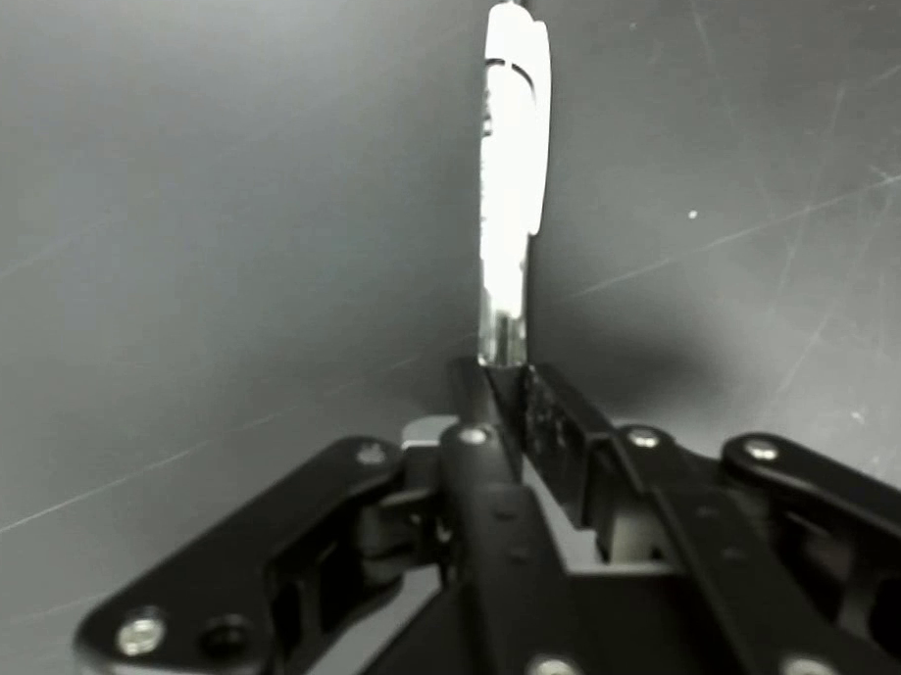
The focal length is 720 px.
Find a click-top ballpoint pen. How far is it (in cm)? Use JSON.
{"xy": [516, 54], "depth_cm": 15.5}
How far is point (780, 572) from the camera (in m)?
0.086
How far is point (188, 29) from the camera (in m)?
0.167
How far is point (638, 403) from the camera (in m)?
0.172
